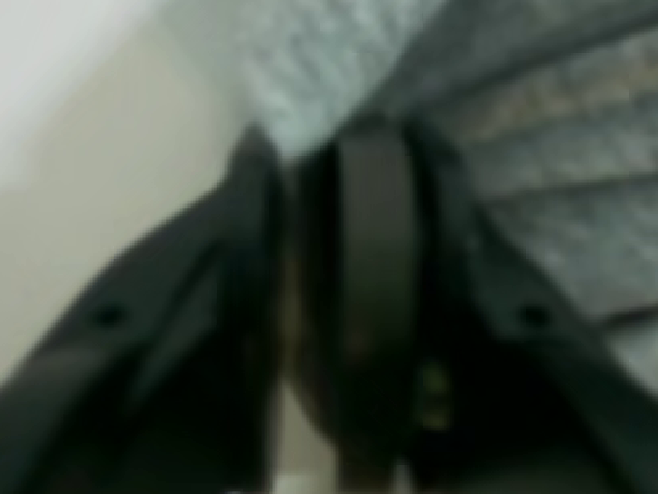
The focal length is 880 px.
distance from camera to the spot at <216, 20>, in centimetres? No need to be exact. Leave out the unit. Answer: 12
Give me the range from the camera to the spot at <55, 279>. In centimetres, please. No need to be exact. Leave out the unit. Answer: 13
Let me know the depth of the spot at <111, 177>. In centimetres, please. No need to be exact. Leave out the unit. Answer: 13
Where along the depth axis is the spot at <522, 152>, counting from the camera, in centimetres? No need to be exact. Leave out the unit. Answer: 12
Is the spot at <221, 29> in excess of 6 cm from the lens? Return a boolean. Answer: true
